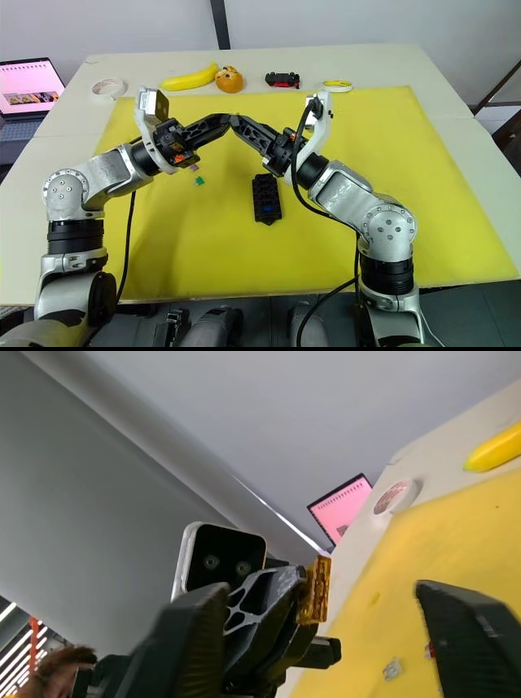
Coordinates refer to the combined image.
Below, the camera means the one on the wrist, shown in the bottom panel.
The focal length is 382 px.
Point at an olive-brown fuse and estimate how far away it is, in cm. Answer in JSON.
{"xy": [317, 590], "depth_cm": 11.5}
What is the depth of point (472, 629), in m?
0.074
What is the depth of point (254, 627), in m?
0.129
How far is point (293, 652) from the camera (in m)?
0.128
